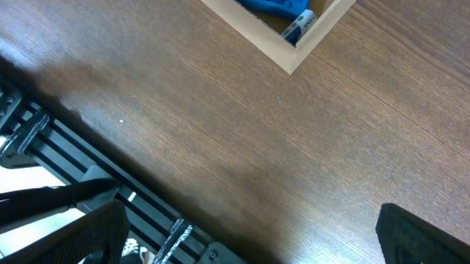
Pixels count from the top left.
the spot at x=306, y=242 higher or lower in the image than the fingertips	lower
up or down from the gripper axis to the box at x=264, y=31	up
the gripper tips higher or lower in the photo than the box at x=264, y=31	lower
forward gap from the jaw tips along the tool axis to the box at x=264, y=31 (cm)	20.3
